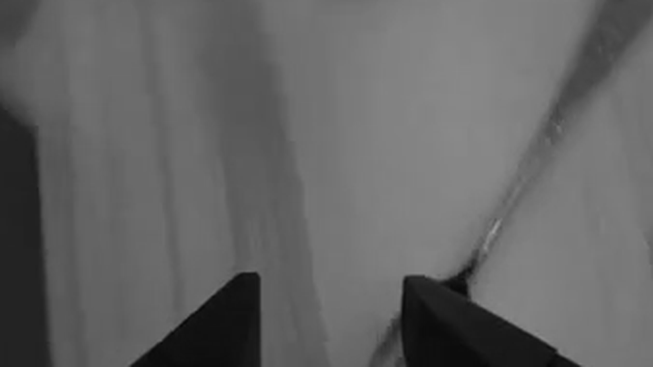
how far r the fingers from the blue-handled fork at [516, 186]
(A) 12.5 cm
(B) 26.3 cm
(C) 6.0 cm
A
